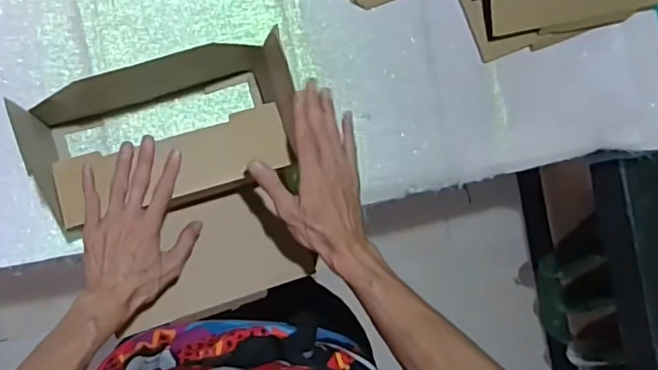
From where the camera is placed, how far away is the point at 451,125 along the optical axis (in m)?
0.823

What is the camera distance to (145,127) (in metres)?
0.707

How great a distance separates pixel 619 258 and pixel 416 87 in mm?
512

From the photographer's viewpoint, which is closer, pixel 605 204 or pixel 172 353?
pixel 172 353

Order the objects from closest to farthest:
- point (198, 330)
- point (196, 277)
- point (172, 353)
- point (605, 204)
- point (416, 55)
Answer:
1. point (172, 353)
2. point (198, 330)
3. point (196, 277)
4. point (416, 55)
5. point (605, 204)

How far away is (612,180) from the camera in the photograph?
1.024 meters

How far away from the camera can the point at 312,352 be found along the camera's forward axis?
0.586m

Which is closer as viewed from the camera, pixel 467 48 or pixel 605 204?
pixel 467 48

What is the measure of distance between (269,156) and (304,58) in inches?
7.28

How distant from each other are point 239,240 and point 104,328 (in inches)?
9.63

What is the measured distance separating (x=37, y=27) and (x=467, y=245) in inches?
50.24

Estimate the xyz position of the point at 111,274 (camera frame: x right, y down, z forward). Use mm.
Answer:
(-227, 93, 554)

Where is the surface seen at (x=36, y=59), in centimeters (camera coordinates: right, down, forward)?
(-37.0, -15.9, 67.4)

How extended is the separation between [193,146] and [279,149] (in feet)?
0.326

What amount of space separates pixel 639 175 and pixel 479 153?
0.318 meters

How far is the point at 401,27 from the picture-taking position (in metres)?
0.802

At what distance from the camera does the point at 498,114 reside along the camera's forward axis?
834mm

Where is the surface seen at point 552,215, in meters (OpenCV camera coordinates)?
(0.520, 0.078, 1.444)

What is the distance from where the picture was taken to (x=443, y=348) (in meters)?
0.510

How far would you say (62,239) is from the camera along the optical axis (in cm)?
68.3

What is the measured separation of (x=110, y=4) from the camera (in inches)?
27.71

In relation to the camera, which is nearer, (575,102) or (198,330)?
(198,330)

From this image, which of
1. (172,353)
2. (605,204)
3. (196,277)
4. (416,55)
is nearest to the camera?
(172,353)
